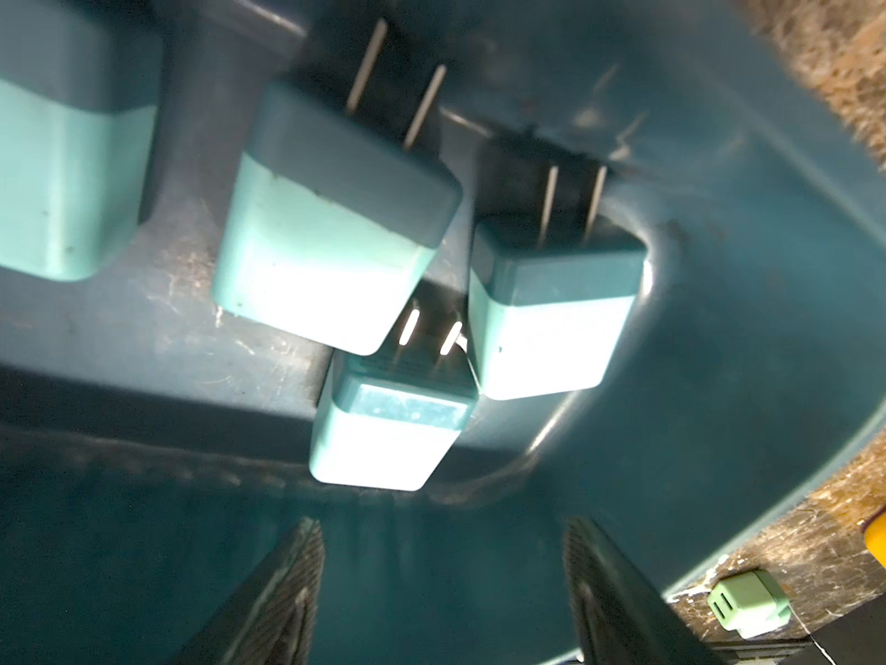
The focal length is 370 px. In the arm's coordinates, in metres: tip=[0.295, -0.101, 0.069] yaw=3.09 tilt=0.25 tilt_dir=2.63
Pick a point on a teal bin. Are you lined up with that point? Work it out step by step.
Teal bin: pixel (35, 75)
Where the gripper would land: (422, 454)
Error right in the image ≈ -0.053 m
Error up in the image ≈ 0.093 m
Image right, in the arm's axes = (cos(yaw), sin(yaw)) = (cos(3.09), sin(3.09)) = (-0.999, 0.052)
Image up, in the arm's axes = (-sin(yaw), cos(yaw)) = (-0.052, -0.999)
Move = error right × image right + error up × image up = -0.053 × (-0.999, 0.052) + 0.093 × (-0.052, -0.999) = (0.048, -0.096) m
Target = tip + move = (0.295, -0.101) + (0.048, -0.096) = (0.343, -0.197) m
Distance to move = √(0.048² + (-0.096)²) = 0.107 m
Lined up (within 0.02 m)? 0.107 ≥ 0.02, so no
